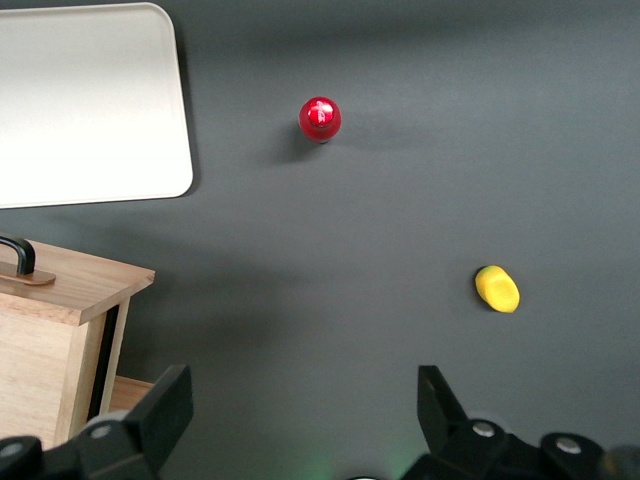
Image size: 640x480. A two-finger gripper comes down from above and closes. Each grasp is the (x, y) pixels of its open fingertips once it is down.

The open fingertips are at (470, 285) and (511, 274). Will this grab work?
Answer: Yes

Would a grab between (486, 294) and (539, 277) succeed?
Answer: No

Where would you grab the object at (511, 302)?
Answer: [[474, 302], [513, 273]]

